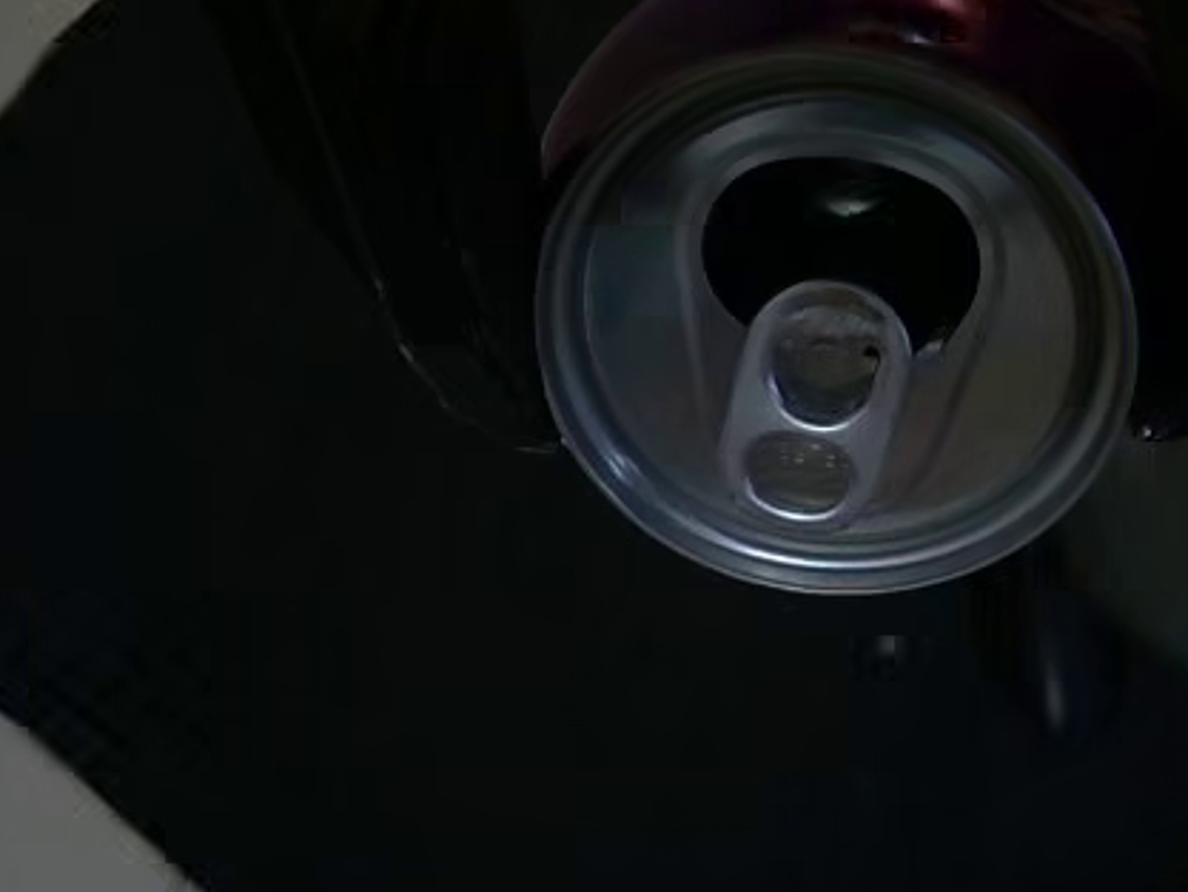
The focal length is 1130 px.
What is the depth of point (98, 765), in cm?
65.4
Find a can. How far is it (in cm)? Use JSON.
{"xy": [836, 323], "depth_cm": 8.1}
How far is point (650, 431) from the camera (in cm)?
9.5
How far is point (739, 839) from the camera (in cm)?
64.0
